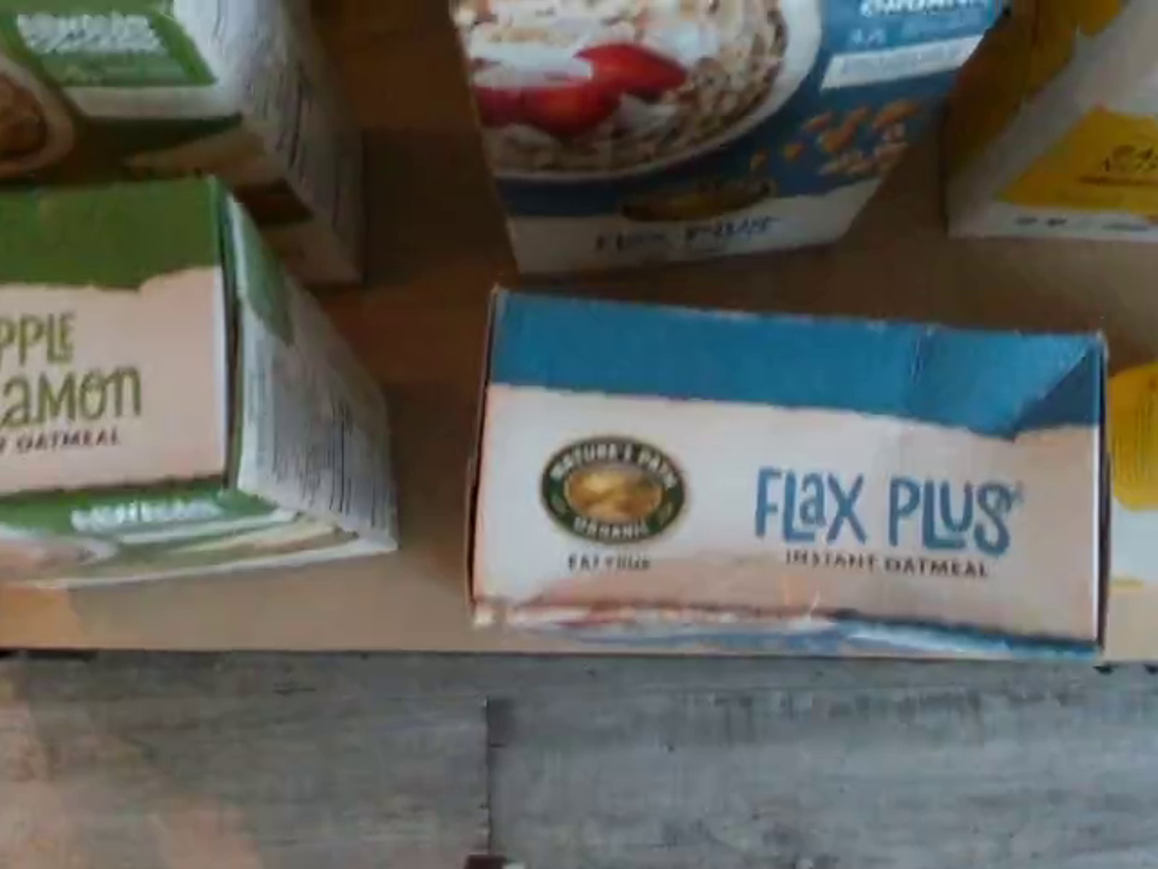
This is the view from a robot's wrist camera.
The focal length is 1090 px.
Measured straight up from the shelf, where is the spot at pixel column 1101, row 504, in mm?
201 millimeters
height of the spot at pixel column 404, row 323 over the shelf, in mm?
0 millimeters
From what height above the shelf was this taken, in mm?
416 millimeters
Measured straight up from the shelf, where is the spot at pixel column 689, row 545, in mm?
199 millimeters
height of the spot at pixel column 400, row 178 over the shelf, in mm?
0 millimeters
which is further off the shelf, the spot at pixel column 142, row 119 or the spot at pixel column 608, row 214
the spot at pixel column 142, row 119
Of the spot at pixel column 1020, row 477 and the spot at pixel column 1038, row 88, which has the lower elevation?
the spot at pixel column 1038, row 88
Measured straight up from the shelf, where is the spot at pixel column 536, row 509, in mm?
201 millimeters
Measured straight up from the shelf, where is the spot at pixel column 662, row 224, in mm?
66 millimeters
